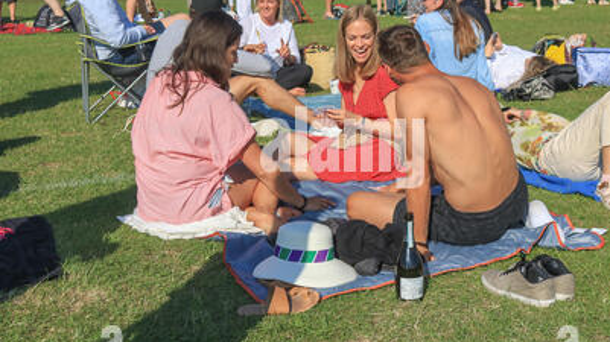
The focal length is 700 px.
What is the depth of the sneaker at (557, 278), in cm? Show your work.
Opposite edges: (546, 254), (569, 299)
True span across the view ≈ 27.9 cm
Span in the image = √((569 - 546)² + (299 - 254)²) = 51 px
Distance = focal length × true span / span in the image = 700 × 27.9 / 51 = 382.9 cm
